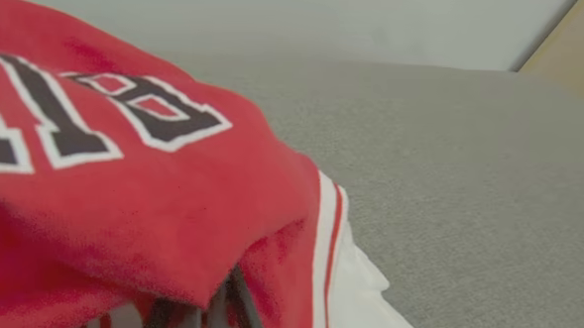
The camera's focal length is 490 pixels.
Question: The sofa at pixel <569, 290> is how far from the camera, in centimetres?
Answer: 30

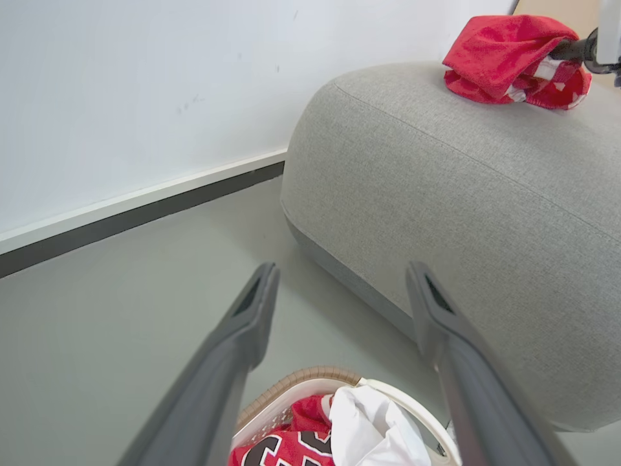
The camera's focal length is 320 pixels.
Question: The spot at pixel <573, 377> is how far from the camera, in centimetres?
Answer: 30

